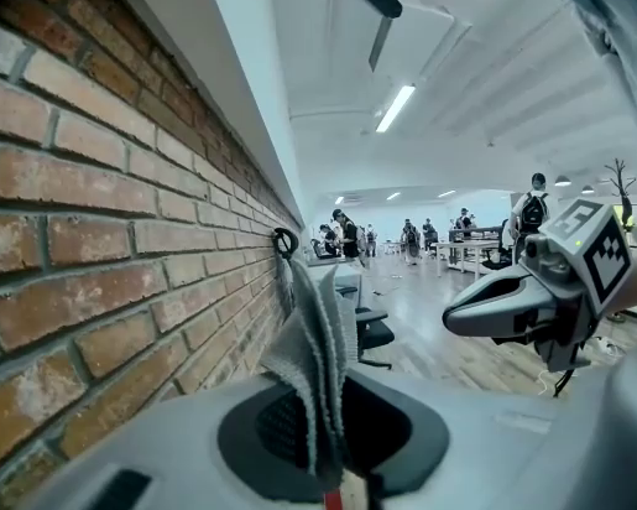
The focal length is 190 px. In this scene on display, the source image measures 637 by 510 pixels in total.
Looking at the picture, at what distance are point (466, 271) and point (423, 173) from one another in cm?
242.6

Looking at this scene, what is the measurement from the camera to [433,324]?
1.817m

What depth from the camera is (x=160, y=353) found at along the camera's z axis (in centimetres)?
19.6

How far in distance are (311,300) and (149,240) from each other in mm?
288

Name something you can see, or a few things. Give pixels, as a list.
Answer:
- cloth [318,348]

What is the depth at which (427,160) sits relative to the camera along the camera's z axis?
346.9 centimetres

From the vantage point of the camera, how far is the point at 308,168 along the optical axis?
3.614 meters

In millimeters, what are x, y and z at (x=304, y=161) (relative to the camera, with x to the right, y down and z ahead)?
(-269, -1864, 3539)

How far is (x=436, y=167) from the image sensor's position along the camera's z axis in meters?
3.525

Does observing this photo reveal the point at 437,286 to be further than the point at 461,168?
No

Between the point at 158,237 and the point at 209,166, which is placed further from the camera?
the point at 209,166

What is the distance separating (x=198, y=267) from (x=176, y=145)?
256mm

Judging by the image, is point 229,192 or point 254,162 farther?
point 254,162

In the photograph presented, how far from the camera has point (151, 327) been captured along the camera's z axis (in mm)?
195

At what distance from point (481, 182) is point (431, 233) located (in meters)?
1.822

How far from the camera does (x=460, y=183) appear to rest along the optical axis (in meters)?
3.616

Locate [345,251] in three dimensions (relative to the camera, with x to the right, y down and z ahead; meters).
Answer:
(0.496, -0.060, 3.368)

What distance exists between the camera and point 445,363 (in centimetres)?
115.7
